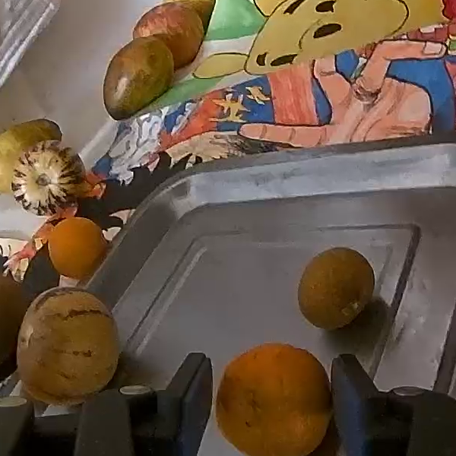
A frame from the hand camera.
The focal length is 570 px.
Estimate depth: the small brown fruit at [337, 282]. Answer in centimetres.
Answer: 19.5 cm from the camera.
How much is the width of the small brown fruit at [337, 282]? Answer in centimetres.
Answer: Approximately 2.9 cm.
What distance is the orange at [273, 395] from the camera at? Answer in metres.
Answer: That's 0.145 m.
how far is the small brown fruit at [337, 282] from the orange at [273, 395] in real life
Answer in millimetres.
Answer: I'd say 60 mm.
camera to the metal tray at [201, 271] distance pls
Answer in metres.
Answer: Somewhere near 0.268 m.
